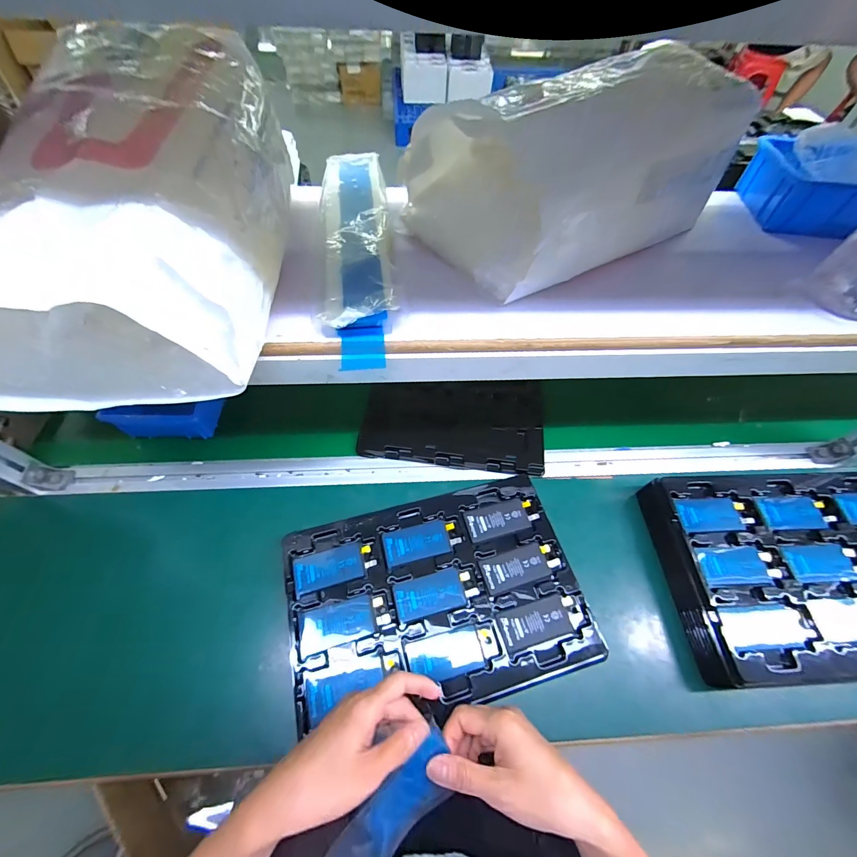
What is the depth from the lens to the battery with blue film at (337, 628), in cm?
42.8
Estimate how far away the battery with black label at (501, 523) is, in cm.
49.7
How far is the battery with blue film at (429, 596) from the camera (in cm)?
44.7
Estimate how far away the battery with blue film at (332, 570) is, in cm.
45.6
